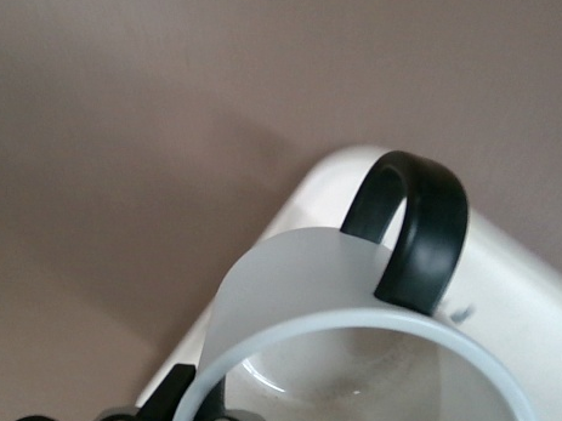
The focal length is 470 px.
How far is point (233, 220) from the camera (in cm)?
26.3
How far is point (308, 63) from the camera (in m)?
0.25
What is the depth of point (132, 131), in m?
0.26
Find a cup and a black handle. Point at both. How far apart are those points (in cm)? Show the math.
Cup: at (293, 316), depth ≈ 11.1 cm
Black handle: at (425, 257), depth ≈ 10.8 cm
Offset in the image plane ≈ 3.3 cm
Depth offset = 11.1 - 10.8 = 0.3 cm
Total distance = √(offset in the image plane² + depth offset²) = √(3.3² + 0.3²) = 3.3 cm
